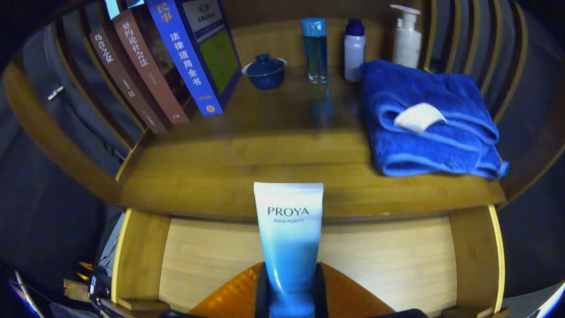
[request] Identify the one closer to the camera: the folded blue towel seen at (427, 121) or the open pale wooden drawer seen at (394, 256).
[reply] the folded blue towel
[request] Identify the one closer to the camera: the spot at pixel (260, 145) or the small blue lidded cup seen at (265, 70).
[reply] the spot at pixel (260, 145)
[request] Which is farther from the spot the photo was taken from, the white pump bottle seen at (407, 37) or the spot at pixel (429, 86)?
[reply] the white pump bottle seen at (407, 37)
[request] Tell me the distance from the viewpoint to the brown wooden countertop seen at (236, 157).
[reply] 273 millimetres
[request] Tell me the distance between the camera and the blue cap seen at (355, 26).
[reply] 263 millimetres
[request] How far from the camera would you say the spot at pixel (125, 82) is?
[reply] 245 millimetres
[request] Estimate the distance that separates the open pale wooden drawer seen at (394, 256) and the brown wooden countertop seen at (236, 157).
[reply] 273 millimetres
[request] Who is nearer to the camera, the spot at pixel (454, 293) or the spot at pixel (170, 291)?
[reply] the spot at pixel (454, 293)
